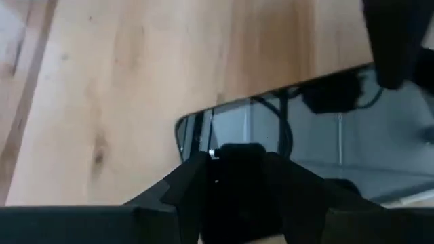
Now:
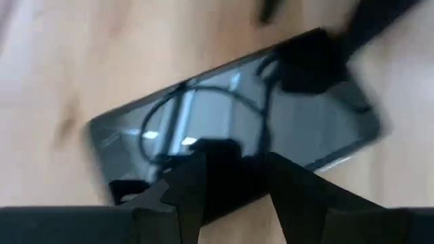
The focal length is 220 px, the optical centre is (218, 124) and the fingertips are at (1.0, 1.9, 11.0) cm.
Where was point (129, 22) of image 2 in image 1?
[145, 55]
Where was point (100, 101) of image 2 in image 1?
[126, 130]
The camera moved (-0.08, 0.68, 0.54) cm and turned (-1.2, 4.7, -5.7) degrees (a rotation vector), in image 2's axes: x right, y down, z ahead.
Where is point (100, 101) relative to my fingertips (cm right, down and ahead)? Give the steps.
Match in image 1: (126, 130)
Lens distortion: small
With the camera's turn undone = (126, 130) rotated by (1.2, -4.7, 5.7) degrees = (104, 115)
Shift in y = 115 − 101 = 14 px
Pixels from centre = 115 − 124 = -9 px
Depth = (focal length × move down − pixels from centre × move ahead) / shift = (220 × 0.68 − (-9) × 0.54) / 14 = (149.6 − (-4.86)) / 14 = 154.46 / 14 = 11.0 cm
Right of the camera = (x − centre x) × depth / focal length = (100 − 218) × 11.0 / 220 = -5.9 cm
Down from the camera = (y − centre y) × depth / focal length = (101 − 124) × 11.0 / 220 = -1.1 cm
Offset = (right, down, depth) − fingertips = (-5.9, -1.1, 11.0) − (1.0, 1.9, 11.0) = (-6.9, -3.0, 0.0) cm
Is that point where the fingertips would close? no
